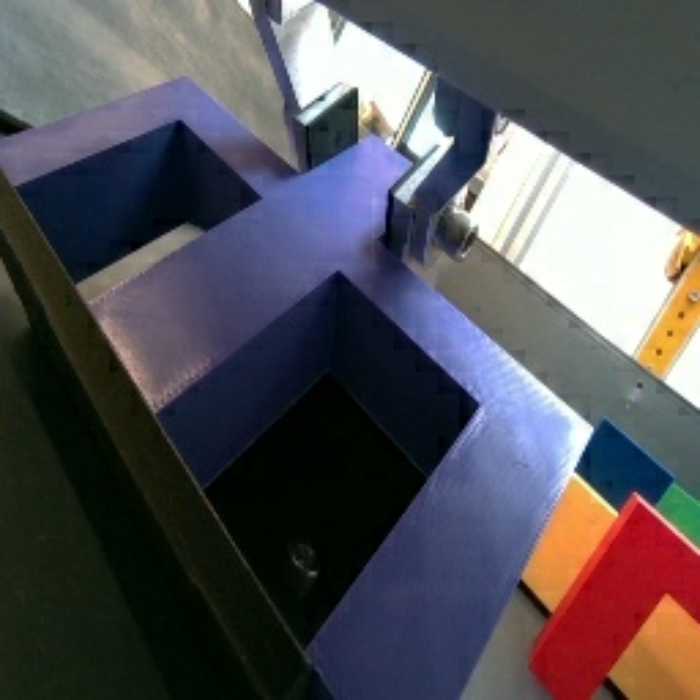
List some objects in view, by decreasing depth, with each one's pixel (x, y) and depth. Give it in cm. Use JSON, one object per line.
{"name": "green block", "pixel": [682, 509], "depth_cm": 30.4}
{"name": "blue block", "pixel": [611, 463], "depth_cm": 22.3}
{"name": "yellow block", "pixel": [581, 518], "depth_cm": 21.5}
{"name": "red block", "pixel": [641, 559], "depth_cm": 15.7}

